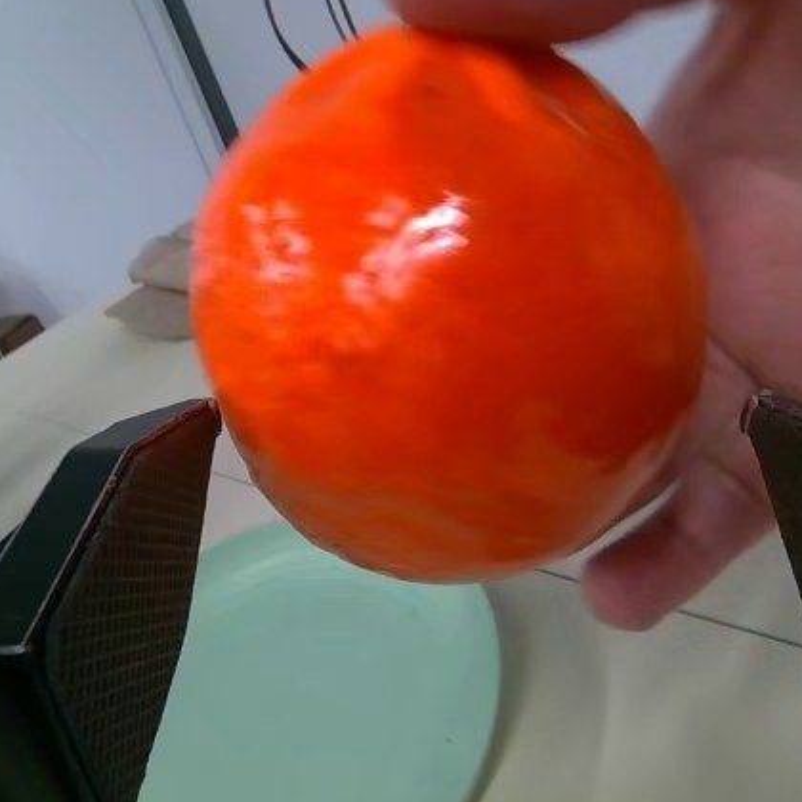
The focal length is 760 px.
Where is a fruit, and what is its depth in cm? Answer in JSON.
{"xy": [443, 304], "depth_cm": 7.8}
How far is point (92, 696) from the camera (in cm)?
6.4
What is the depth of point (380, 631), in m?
0.310
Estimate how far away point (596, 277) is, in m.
0.081
